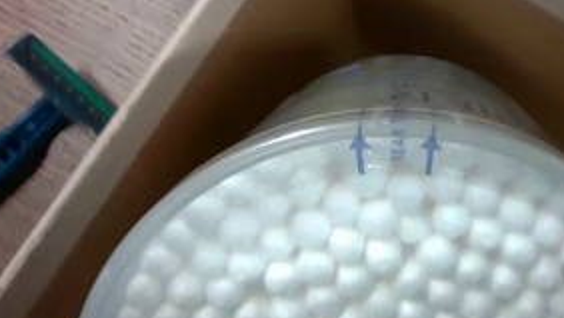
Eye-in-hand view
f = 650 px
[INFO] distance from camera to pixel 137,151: 123 millimeters
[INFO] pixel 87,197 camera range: 119 millimeters
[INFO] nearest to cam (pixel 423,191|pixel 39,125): pixel 423,191
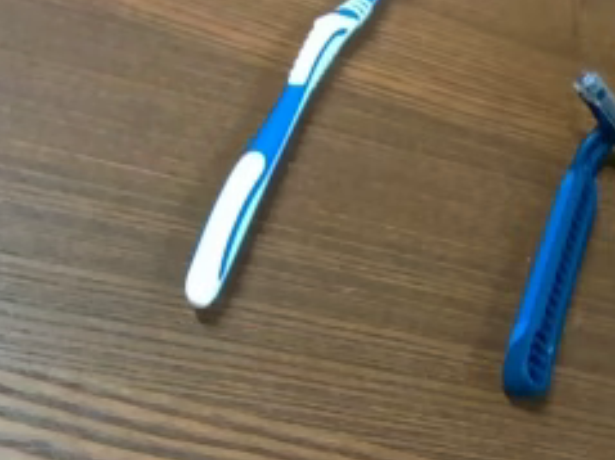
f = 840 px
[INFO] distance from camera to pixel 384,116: 272 millimeters
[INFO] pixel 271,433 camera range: 205 millimeters
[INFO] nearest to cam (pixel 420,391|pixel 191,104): pixel 420,391
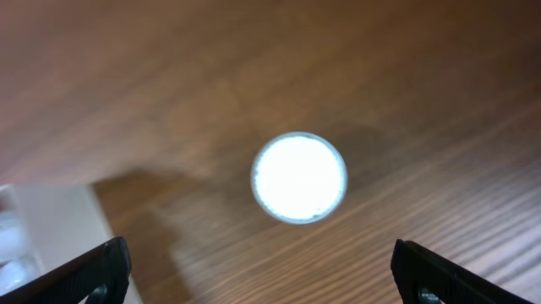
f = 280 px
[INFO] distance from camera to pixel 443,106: 310 millimeters
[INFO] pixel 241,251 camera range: 319 millimeters
